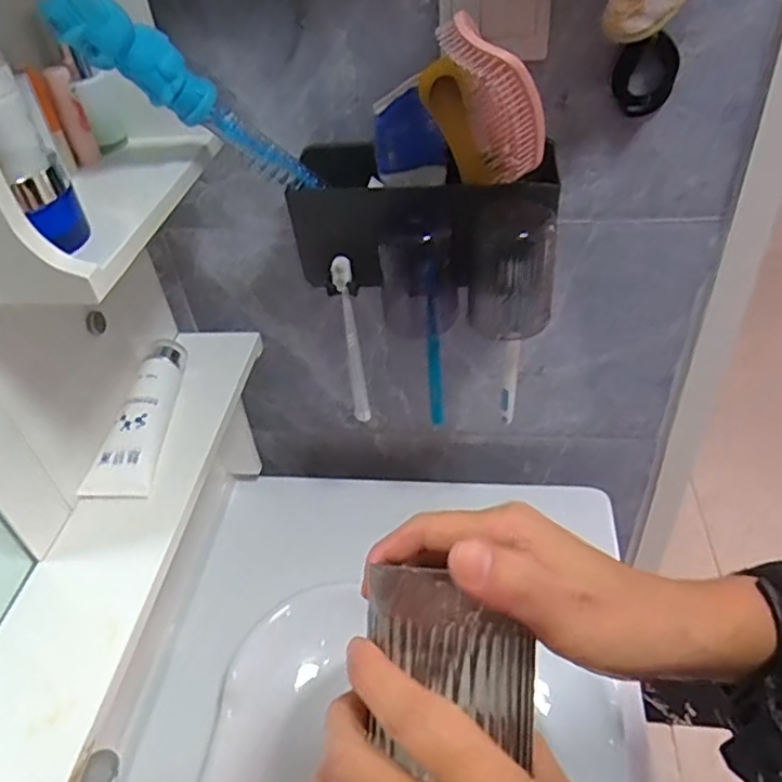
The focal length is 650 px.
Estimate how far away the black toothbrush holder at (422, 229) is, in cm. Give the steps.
Edges: (294, 236), (556, 236)
Physical size across the line of sight ≈ 23.0 cm
Size in pixels = 556 − 294 = 262 px
Distance = focal length × physical size / size in pixels = 650 × 23.0 / 262 = 57.1 cm
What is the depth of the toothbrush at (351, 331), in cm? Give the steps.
Edges: (338, 256), (362, 422)
Physical size across the line of sight ≈ 15.9 cm
Size in pixels = √((362 − 338)² + (422 − 256)²) = 168 px
Distance = focal length × physical size / size in pixels = 650 × 15.9 / 168 = 61.5 cm
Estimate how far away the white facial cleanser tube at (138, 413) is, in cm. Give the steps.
Edges: (177, 342), (98, 497)
Physical size across the line of sight ≈ 15.3 cm
Size in pixels = √((177 − 98)² + (497 − 342)²) = 174 px
Distance = focal length × physical size / size in pixels = 650 × 15.3 / 174 = 57.2 cm
